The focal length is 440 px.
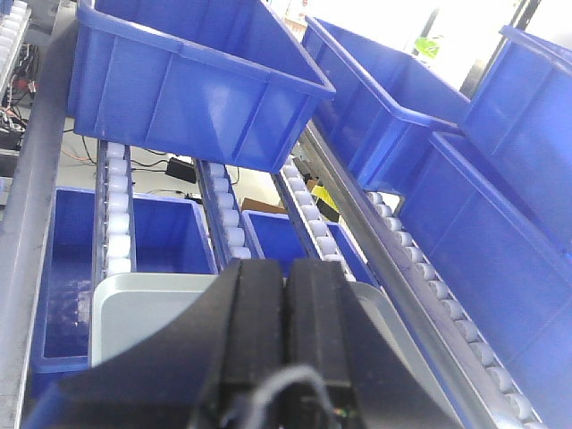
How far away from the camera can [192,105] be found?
1.968ft

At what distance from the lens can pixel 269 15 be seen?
88.5 cm

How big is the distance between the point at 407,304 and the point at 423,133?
0.28m

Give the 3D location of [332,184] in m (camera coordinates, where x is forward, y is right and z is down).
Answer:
(0.814, 0.105, -0.019)

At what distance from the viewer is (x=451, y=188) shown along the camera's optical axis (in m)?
0.68

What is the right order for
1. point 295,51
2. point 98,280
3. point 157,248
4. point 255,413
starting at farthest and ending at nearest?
point 157,248 → point 295,51 → point 98,280 → point 255,413

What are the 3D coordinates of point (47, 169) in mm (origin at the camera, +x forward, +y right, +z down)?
(482, -246, -27)

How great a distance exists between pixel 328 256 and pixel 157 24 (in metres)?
0.60

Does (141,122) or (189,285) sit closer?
(189,285)

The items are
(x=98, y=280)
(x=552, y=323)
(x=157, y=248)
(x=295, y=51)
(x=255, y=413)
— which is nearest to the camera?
(x=255, y=413)

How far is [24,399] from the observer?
0.972 ft

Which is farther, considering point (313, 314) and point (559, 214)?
point (559, 214)

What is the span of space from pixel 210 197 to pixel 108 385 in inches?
23.33

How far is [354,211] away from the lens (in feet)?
2.47

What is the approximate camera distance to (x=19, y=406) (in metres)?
0.29

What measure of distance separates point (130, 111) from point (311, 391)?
1.842 feet

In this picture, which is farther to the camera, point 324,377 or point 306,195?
point 306,195

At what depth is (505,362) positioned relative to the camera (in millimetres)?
562

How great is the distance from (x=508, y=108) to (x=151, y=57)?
498mm

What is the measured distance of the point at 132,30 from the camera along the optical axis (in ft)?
1.63

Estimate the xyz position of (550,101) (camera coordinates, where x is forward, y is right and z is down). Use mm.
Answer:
(587, 361, -123)

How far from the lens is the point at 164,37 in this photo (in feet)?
1.67

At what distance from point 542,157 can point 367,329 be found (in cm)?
62.1
